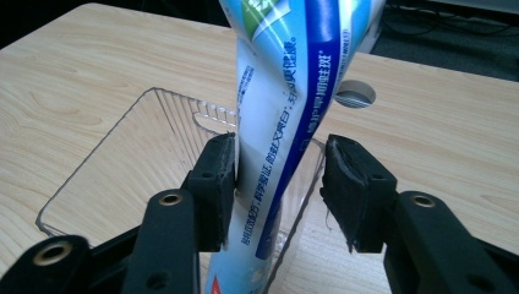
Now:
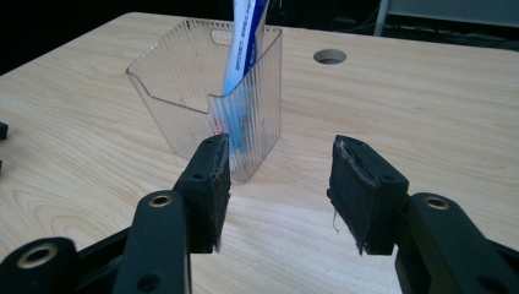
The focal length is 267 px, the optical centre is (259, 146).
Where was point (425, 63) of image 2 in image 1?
[481, 112]
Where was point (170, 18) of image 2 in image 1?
[140, 16]
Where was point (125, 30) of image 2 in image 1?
[80, 31]
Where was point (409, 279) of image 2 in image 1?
on the gripper
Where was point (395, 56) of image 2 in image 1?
[440, 99]
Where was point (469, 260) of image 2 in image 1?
on the gripper
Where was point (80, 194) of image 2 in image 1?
out of view
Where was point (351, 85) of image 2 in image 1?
[388, 147]
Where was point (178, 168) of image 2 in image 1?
out of view
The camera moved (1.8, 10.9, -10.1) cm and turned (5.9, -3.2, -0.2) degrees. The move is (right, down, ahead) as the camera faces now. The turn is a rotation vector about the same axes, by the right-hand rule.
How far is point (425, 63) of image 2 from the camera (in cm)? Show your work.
Match in image 1: (481, 112)
Lens distortion: small
Corrected for the turn = (481, 112) rotated by (-5.9, 3.2, 0.2) degrees = (506, 140)
Disparity in x = 506 - 425 = 81 px
Pixels from centre = 506 - 259 = 247 px
Depth = (focal length · move right - pixels from centre · move ahead) / disparity = (267 · 1.8 - 247 · (-10.1)) / 81 = (480.6 - (-2494.7)) / 81 = 2975.3 / 81 = 36.7 cm
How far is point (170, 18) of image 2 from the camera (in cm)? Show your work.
Match in image 1: (140, 16)
Lens distortion: small
Corrected for the turn = (140, 16) rotated by (-5.9, 3.2, 0.2) degrees = (162, 51)
Disparity in y = 51 - 18 = 33 px
Pixels from centre = 51 - 146 = -95 px
Depth = (focal length · move down - pixels from centre · move ahead) / disparity = (267 · 10.9 - (-95) · (-10.1)) / 33 = (2910.3 - 959.5) / 33 = 1950.8 / 33 = 59.1 cm
